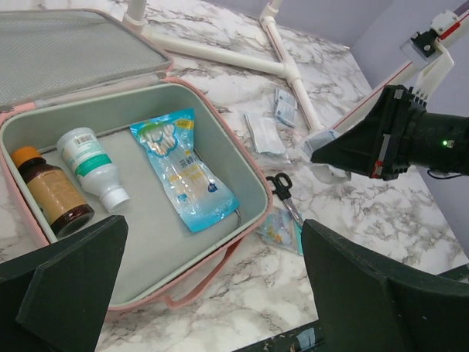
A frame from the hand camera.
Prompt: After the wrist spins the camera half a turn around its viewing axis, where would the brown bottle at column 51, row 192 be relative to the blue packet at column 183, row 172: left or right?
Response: right

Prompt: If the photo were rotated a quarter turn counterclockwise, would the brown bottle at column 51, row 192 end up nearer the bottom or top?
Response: bottom

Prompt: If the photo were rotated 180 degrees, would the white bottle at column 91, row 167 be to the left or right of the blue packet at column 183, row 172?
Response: right

